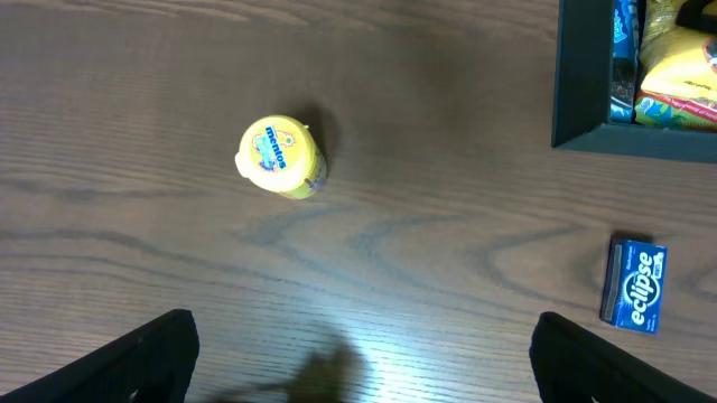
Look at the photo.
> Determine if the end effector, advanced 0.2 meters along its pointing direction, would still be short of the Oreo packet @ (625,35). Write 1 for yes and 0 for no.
1
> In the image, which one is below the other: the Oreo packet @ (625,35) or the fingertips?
The fingertips
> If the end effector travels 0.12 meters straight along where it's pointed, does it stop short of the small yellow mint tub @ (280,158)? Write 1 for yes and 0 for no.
1
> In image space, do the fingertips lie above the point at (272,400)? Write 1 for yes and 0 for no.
1
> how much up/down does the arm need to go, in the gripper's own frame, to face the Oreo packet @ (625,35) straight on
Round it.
Up 0.06 meters
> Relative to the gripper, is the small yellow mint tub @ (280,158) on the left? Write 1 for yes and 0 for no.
1
